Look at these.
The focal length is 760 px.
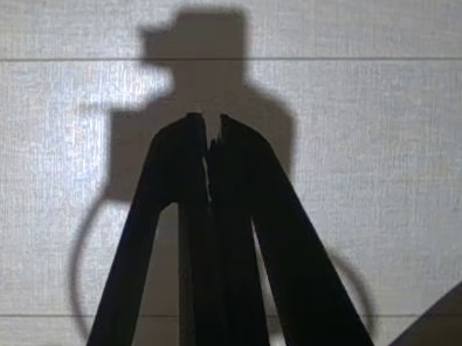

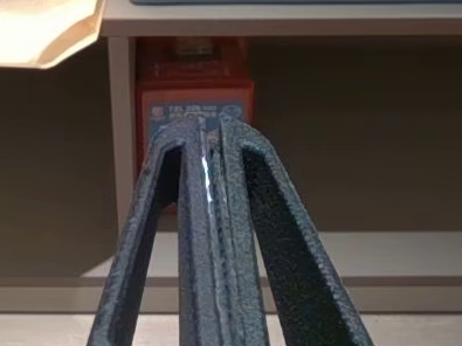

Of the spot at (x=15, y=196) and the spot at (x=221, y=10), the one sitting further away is the spot at (x=15, y=196).
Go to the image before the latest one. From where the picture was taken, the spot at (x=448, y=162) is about 60.3 cm away.
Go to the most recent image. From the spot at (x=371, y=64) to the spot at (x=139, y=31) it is 62.2 cm.
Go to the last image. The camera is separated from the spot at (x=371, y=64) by 124.1 cm.
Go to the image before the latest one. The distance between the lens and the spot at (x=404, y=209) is 60.3 cm.
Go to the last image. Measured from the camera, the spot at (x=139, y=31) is 70.0 cm away.
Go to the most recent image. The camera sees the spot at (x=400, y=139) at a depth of 111.9 cm.
